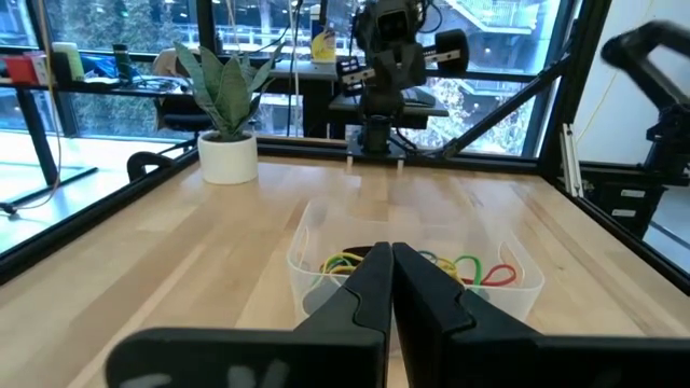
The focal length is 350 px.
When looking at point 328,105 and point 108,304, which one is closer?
point 108,304

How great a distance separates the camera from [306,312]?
0.279m

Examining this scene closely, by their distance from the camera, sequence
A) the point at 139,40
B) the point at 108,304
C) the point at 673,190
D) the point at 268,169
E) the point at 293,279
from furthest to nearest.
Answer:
1. the point at 139,40
2. the point at 673,190
3. the point at 268,169
4. the point at 108,304
5. the point at 293,279

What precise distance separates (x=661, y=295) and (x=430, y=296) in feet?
1.497

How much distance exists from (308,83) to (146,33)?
2.538m

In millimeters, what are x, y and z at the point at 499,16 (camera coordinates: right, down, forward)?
(1120, -1342, 2559)

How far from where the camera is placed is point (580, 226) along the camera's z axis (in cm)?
52.2

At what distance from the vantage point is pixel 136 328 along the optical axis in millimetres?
296

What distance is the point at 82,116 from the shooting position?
323.3cm

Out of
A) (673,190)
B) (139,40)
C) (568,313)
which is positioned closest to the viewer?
(568,313)

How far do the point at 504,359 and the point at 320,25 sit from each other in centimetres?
145.0

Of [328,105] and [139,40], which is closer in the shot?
[328,105]

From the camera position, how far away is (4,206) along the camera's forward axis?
214.2 cm

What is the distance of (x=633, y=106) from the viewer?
2.405 meters

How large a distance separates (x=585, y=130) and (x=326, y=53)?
209.4 centimetres

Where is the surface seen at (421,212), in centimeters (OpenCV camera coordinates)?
(11.2, 2.3, 53.9)

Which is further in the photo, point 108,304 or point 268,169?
point 268,169

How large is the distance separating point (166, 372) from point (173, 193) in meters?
0.577

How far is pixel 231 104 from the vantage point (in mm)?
552

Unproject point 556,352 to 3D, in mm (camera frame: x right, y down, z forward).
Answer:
(20, 15, 34)

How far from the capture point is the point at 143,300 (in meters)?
0.327

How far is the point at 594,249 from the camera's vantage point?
0.462m

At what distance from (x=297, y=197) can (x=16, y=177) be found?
3.103 meters
